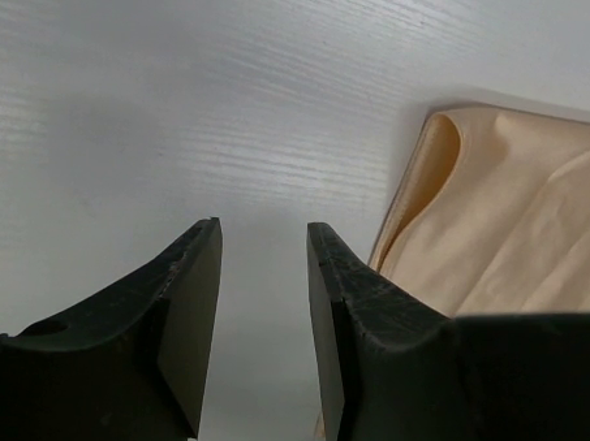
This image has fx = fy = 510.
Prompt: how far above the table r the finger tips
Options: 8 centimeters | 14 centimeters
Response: 8 centimeters

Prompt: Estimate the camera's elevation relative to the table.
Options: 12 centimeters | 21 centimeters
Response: 21 centimeters

